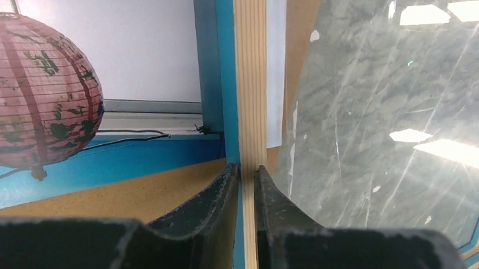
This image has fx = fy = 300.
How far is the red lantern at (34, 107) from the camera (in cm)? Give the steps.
True span ≈ 6.4 cm
Edge pixels: (34, 20), (34, 177)
Span in the image = 177 - 20 = 157 px
Depth = focal length * true span / span in the image = 300 * 6.4 / 157 = 12.2 cm
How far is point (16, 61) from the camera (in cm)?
10.9
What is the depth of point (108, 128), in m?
0.13
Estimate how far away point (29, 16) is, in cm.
10.6
